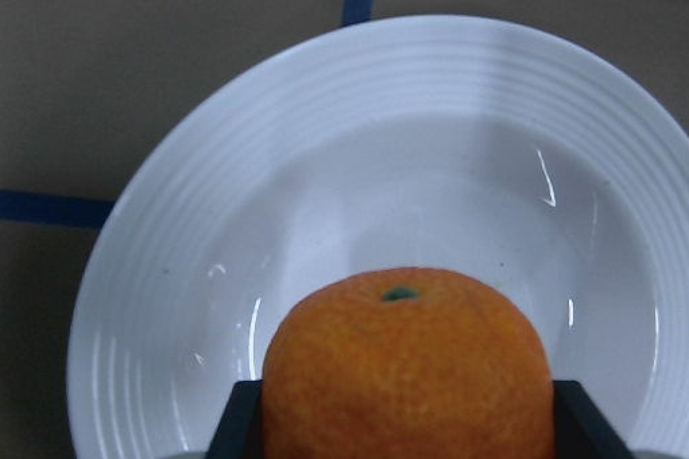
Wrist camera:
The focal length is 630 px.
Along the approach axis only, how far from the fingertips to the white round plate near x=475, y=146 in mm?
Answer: 54
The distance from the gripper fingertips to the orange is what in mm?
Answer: 34
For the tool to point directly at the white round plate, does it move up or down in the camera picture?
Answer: up
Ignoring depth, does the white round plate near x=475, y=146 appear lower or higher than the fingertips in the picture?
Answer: higher
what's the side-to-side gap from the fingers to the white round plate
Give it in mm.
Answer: 27 to the right
